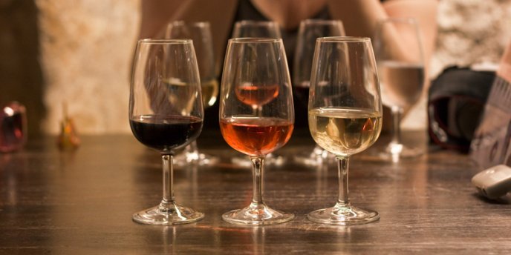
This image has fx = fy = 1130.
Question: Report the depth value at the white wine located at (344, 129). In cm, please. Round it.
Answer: 95 centimetres

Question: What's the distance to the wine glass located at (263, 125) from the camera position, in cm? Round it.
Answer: 95 centimetres

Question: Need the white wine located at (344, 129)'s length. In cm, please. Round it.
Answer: 6 centimetres

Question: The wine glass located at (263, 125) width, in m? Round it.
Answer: 0.06 metres

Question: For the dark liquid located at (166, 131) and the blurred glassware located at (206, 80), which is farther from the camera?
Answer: the blurred glassware

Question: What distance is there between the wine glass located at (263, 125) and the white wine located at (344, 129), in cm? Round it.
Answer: 7 centimetres

